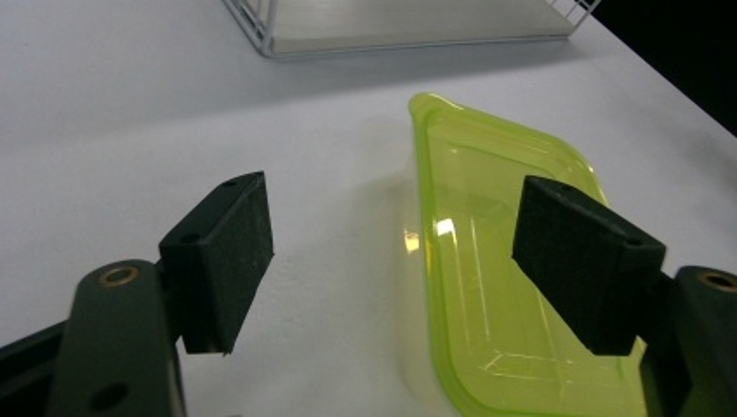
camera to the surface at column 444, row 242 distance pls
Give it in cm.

Approximately 20.8 cm

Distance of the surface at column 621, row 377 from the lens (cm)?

Approximately 19.7 cm

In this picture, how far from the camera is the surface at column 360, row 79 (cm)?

Approximately 26.9 cm

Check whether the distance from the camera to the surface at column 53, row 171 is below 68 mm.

No

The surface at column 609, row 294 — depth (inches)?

Approximately 3.0 in

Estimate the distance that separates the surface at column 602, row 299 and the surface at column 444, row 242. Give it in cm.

Approximately 12.9 cm

